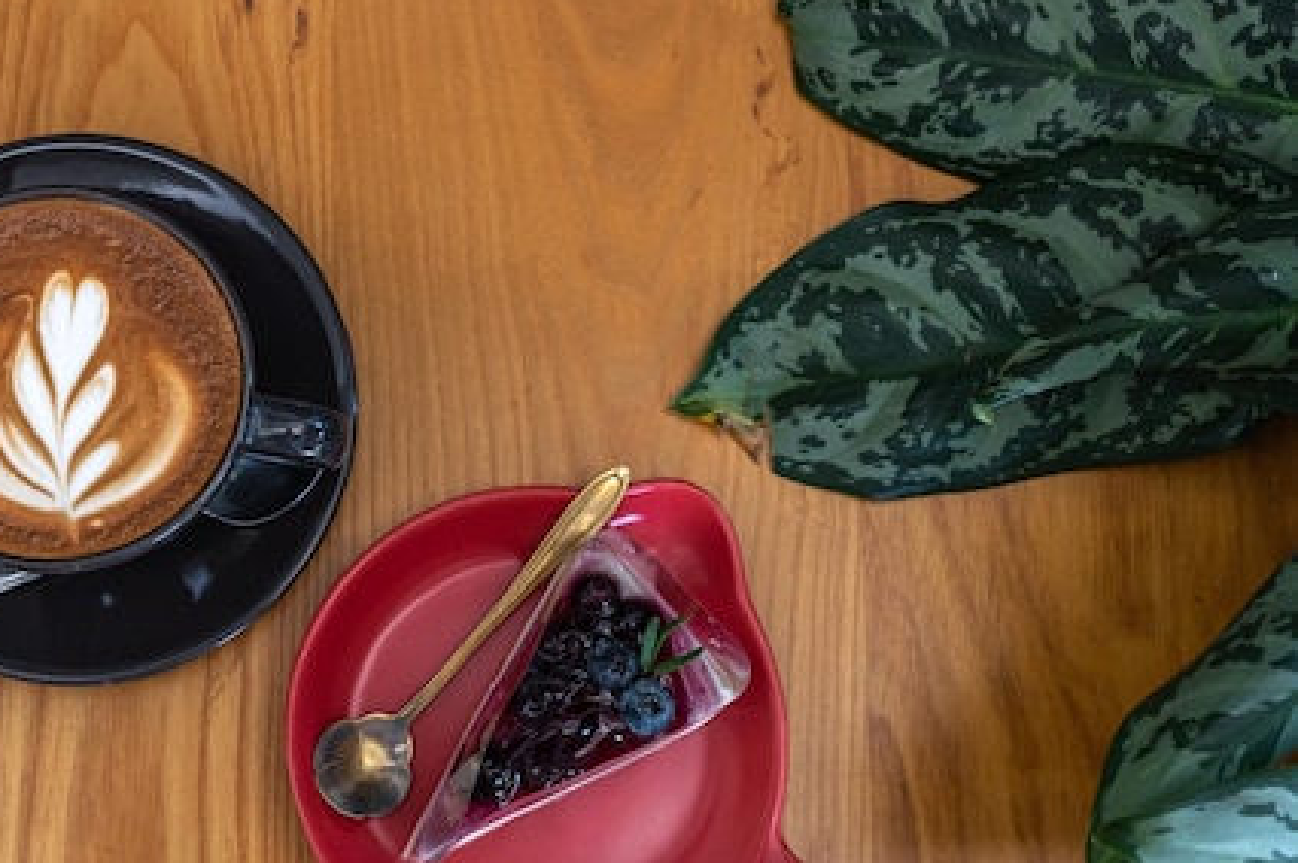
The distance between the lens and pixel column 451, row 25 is 74.7 centimetres.
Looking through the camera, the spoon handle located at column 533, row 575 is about 70.1 centimetres away.
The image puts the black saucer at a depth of 70.8 centimetres.
